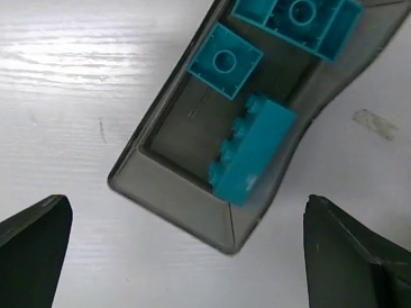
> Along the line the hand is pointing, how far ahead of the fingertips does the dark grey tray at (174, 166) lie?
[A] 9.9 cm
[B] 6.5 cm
[A] 9.9 cm
